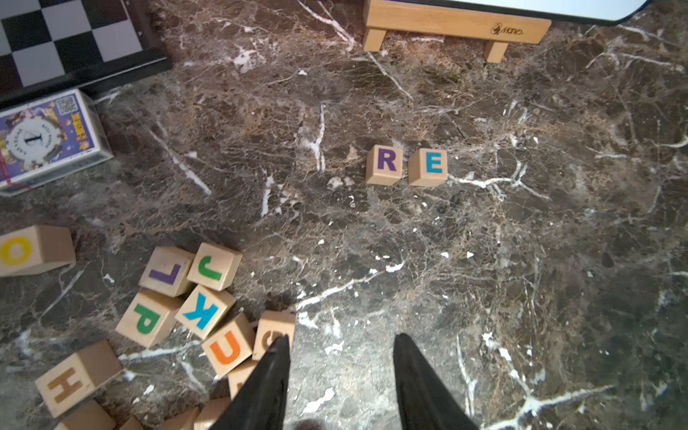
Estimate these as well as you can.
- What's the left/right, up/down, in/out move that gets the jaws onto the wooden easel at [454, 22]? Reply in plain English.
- About 116 mm right, 134 mm up and 230 mm forward.
